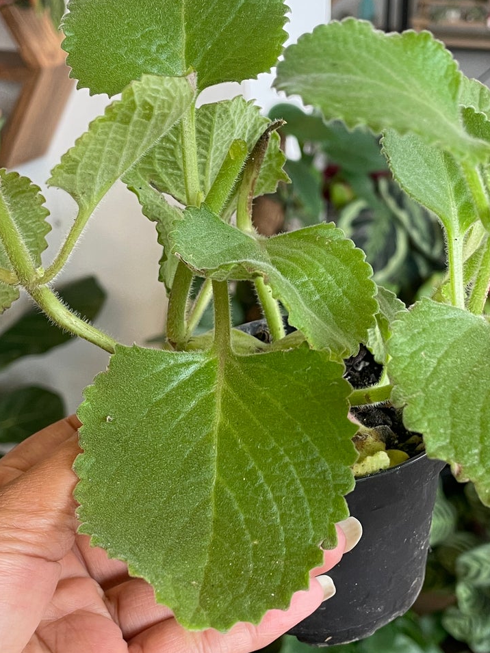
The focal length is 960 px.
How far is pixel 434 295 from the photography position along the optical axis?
1.88 feet

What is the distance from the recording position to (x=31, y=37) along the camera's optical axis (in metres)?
1.52

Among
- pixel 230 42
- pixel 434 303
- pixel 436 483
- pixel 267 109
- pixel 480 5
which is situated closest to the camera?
pixel 434 303

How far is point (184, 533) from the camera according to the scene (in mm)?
451

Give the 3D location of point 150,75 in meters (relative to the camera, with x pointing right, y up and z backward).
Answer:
(-0.04, 0.11, -0.44)

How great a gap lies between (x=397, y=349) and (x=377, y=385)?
147 mm

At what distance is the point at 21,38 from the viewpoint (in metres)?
1.53

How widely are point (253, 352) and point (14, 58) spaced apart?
1.24 meters

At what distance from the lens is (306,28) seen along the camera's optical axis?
1.52m

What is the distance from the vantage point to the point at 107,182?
1.54 feet

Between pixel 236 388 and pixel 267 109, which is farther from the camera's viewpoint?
pixel 267 109

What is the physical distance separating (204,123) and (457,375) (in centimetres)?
25

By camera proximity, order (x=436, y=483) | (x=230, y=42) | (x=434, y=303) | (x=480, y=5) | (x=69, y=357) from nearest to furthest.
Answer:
(x=434, y=303), (x=230, y=42), (x=436, y=483), (x=69, y=357), (x=480, y=5)

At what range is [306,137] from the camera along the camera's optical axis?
54.1 inches

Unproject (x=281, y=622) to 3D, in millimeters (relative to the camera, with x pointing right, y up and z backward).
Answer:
(23, -186, -593)

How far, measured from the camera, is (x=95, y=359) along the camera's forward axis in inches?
71.5

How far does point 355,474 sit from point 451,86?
0.22 m

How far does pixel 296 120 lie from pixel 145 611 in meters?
0.81

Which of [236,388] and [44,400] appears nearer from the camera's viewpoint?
[236,388]

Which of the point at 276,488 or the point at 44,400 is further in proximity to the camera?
the point at 44,400

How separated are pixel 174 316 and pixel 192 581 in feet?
0.57

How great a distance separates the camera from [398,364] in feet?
1.35

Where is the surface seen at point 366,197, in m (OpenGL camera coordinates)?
(0.20, 0.21, -1.59)
